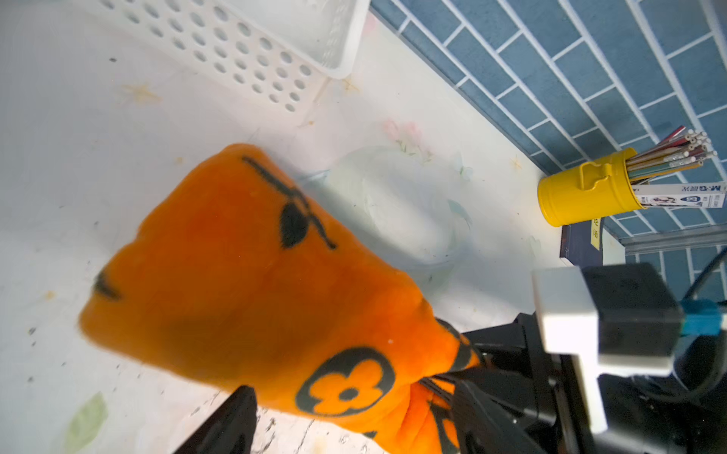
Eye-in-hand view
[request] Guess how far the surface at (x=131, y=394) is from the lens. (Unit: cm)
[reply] 16.9 cm
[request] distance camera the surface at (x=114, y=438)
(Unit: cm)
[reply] 16.3 cm
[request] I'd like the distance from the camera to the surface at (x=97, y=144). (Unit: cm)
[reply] 17.9 cm
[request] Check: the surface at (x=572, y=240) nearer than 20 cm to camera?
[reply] Nope
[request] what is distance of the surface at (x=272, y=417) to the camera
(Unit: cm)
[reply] 20.6 cm
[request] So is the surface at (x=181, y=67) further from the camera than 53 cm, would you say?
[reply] Nope
